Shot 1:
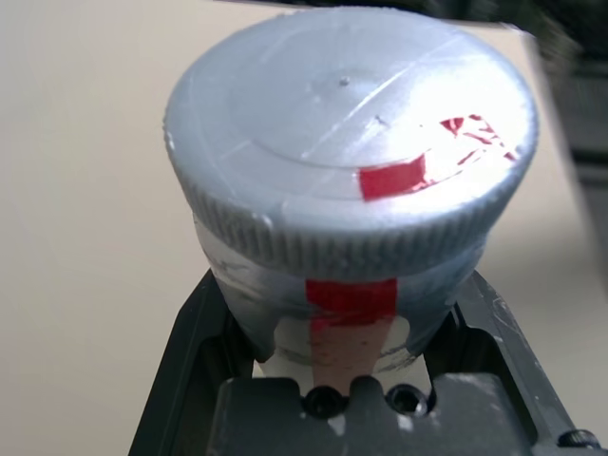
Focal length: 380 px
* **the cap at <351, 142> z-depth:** 5.5 centimeters
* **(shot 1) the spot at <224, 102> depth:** 6.0 centimeters
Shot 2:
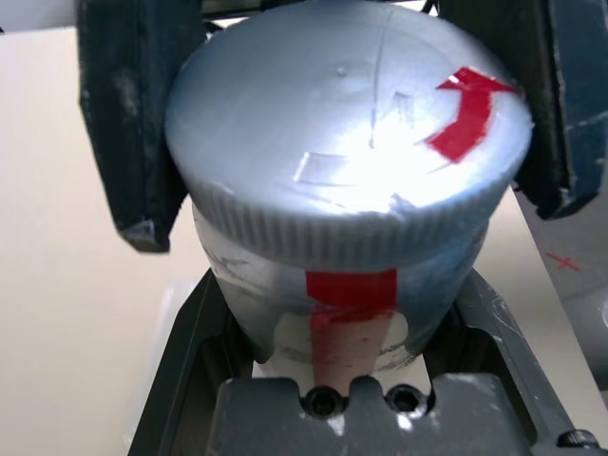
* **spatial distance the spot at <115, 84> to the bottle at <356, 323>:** 5.8 centimeters
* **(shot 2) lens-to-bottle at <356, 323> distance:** 6.8 centimeters
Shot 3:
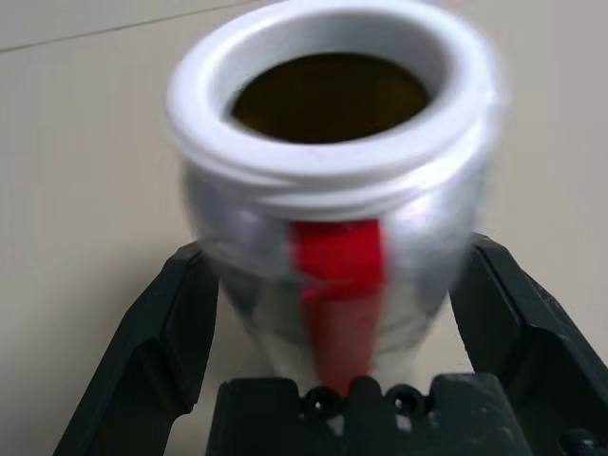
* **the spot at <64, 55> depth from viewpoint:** 29.5 centimeters
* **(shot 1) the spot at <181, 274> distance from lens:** 29.6 centimeters
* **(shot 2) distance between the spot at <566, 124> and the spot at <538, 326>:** 23.4 centimeters
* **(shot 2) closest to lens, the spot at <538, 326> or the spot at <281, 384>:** the spot at <281, 384>
